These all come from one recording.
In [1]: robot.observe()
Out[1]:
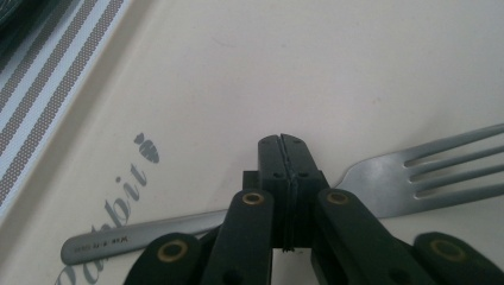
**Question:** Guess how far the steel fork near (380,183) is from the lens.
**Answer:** about 10.2 cm

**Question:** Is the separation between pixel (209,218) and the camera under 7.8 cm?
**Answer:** no

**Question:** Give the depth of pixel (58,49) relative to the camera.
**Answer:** about 17.1 cm

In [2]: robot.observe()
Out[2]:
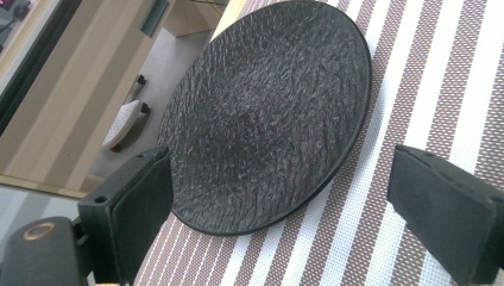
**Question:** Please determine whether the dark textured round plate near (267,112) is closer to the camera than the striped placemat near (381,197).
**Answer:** no

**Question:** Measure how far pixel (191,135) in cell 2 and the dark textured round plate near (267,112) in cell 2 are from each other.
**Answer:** about 8.3 cm

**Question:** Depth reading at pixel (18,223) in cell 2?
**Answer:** about 95.2 cm

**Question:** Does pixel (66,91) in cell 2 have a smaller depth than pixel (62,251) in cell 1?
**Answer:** no

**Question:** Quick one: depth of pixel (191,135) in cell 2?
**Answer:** about 25.1 cm

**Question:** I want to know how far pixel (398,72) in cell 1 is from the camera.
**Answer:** about 11.3 cm

